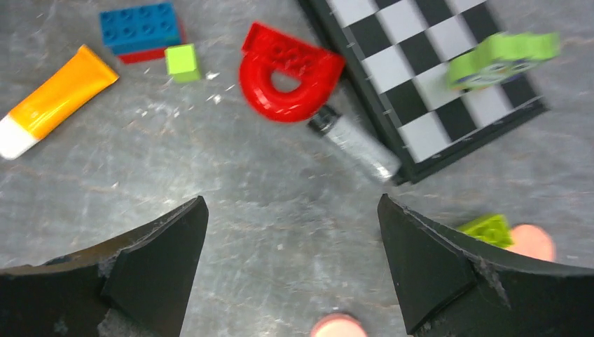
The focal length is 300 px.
If the gripper drifted off the lime-green cube @ column 180, row 54 and ended up over the orange tube @ column 85, row 75, which way did it drift, left or right?
Options: left | right
-> left
Turn this picture through a half turn: is the orange tube @ column 85, row 75 then on the right or left of it?
Options: right | left
-> right
Which direction, left or right, do you sweep the lime-green cube @ column 180, row 54 to get it farther from the gripper, as the camera sees it?
Options: left | right
-> left
